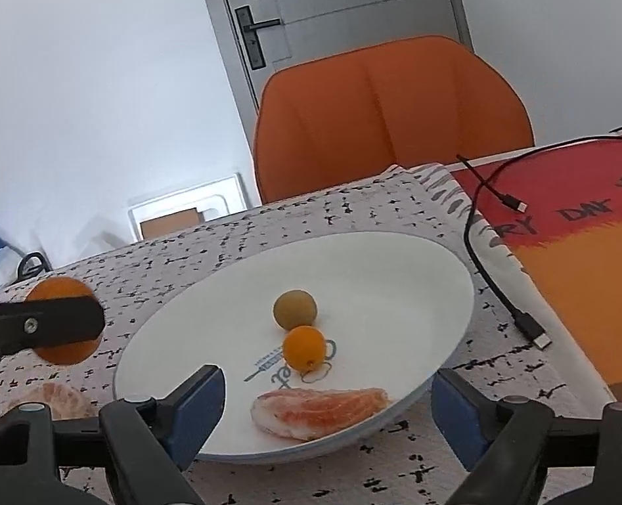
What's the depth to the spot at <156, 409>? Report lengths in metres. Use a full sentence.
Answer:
Along the camera's viewing axis, the spot at <156, 409> is 0.096 metres out.
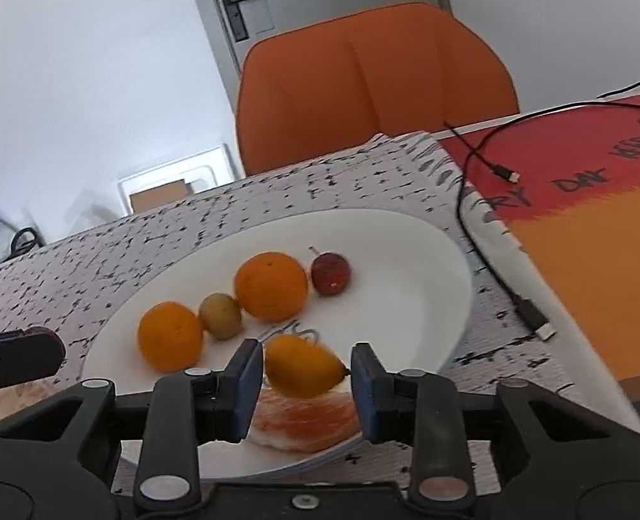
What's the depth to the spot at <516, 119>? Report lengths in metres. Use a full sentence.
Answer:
Along the camera's viewing axis, the spot at <516, 119> is 0.495 metres out.
